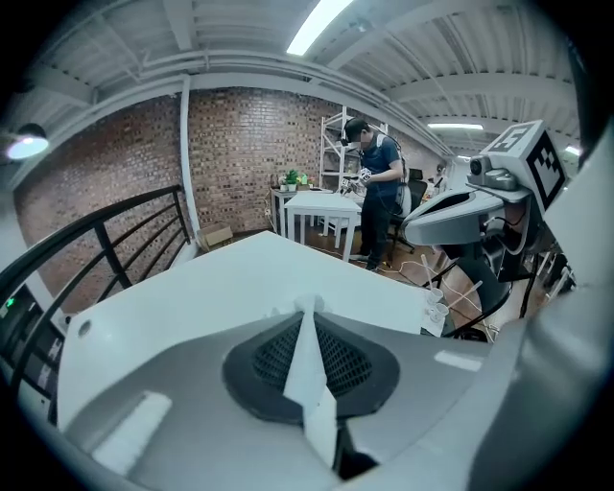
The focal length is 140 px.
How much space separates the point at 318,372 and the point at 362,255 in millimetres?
1782

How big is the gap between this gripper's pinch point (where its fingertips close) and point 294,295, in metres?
0.200

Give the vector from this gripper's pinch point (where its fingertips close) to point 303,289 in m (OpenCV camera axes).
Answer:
(-0.014, 0.051, 0.206)

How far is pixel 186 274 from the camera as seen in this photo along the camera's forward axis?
1.092 ft

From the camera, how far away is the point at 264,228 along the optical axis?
98.44 inches

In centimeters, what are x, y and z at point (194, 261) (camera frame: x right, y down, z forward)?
(-35.5, 5.9, 39.2)

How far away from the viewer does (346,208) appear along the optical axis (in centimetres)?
106.4

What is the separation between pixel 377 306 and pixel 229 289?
32.5 centimetres

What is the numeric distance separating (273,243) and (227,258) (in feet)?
0.555

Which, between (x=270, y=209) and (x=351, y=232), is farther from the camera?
(x=270, y=209)

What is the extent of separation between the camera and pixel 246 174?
2001 mm

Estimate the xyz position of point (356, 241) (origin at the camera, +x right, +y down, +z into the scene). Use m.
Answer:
(0.817, -0.026, 2.309)

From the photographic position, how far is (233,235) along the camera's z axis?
2284 mm

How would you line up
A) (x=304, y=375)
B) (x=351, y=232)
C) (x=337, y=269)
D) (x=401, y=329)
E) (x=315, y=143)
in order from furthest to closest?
(x=315, y=143) → (x=351, y=232) → (x=337, y=269) → (x=401, y=329) → (x=304, y=375)

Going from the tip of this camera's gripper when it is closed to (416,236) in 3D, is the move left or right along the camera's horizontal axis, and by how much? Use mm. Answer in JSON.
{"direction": "right", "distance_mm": 107}

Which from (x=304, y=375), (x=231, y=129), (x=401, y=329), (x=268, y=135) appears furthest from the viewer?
(x=268, y=135)

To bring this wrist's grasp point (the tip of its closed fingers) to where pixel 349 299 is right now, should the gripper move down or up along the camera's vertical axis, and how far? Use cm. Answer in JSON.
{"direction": "down", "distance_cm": 6.6}

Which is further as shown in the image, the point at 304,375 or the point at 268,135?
the point at 268,135

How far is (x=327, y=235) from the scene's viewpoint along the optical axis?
96.27 inches

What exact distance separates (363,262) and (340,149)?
1763 millimetres

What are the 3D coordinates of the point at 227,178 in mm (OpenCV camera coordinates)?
(-1171, -955, 1913)

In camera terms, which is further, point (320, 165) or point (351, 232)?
point (320, 165)

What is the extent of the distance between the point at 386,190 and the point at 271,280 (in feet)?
4.229

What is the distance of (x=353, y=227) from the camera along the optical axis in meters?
1.136

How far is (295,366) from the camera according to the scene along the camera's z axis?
0.553 feet

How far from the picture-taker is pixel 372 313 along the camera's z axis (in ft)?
0.827

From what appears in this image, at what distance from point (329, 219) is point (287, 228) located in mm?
764
